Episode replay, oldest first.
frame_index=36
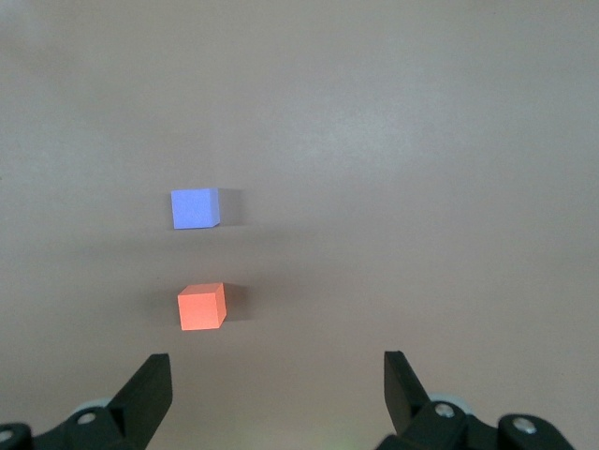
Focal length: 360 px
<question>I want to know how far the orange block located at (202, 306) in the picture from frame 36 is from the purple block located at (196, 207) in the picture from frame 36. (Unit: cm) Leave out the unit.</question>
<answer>16.0</answer>
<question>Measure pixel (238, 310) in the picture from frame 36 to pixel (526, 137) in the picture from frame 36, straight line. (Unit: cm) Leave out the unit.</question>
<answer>57.3</answer>
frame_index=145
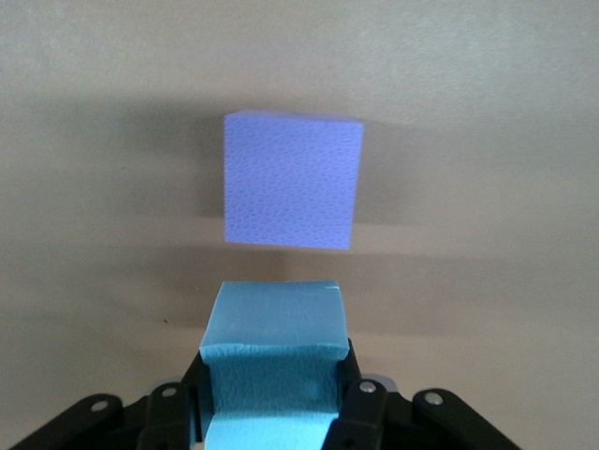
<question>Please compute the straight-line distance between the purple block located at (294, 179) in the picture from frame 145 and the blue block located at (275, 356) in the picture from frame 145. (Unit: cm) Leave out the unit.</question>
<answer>7.4</answer>
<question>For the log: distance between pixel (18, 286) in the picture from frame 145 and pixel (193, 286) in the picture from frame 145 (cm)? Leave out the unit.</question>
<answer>12.7</answer>
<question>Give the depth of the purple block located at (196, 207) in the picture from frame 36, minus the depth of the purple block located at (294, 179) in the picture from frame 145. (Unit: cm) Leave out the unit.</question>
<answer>39.9</answer>
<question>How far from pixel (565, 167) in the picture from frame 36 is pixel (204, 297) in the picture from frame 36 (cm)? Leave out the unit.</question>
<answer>63.8</answer>
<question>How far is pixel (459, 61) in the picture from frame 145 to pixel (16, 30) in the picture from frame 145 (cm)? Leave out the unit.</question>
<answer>24.4</answer>
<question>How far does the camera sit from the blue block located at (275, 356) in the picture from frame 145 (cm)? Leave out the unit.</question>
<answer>13.5</answer>
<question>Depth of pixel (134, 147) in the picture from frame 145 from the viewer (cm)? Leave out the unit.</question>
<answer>22.0</answer>
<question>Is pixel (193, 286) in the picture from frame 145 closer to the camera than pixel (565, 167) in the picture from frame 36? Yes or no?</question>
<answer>Yes</answer>
